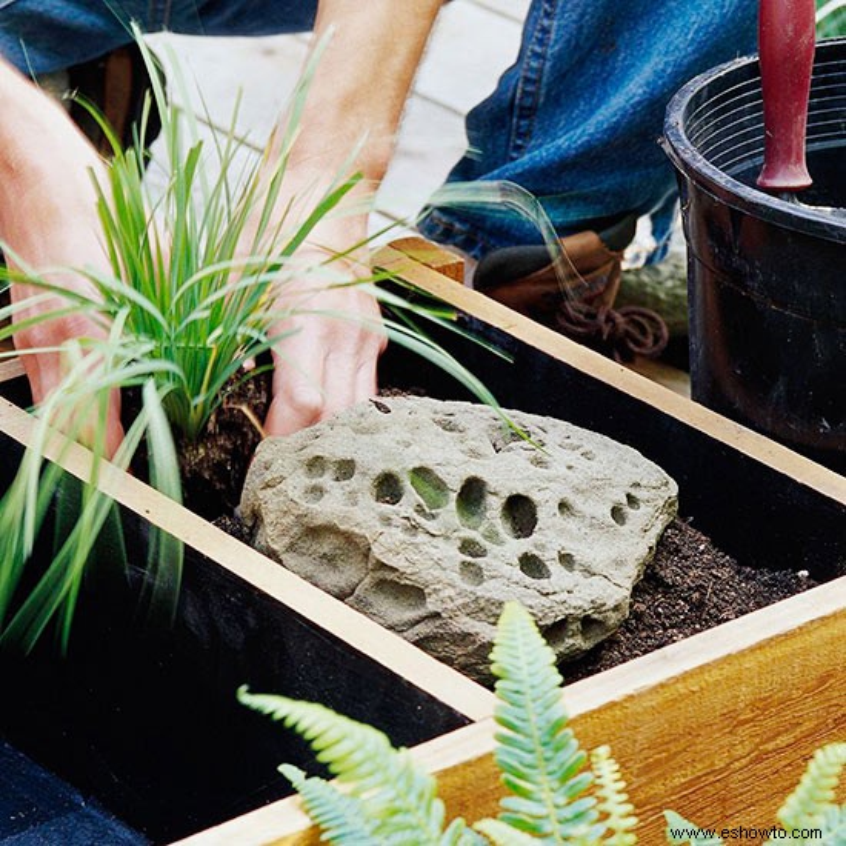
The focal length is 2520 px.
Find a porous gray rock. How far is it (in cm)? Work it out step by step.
Pixel: (460, 522)
Opposite edges: (245, 494), (654, 546)
Span in the image = √((654 - 245)² + (546 - 494)²) = 412 px
True span ≈ 25.9 cm
Distance = focal length × true span / span in the image = 2520 × 25.9 / 412 = 158.4 cm
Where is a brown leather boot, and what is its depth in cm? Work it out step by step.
Pixel: (576, 291)
Opposite edges: (489, 254), (666, 329)
Span in the image = √((666 - 489)² + (329 - 254)²) = 192 px
True span ≈ 17.7 cm
Distance = focal length × true span / span in the image = 2520 × 17.7 / 192 = 232.3 cm
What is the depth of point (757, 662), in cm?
147.7
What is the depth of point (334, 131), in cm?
184.3
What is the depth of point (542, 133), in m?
2.435
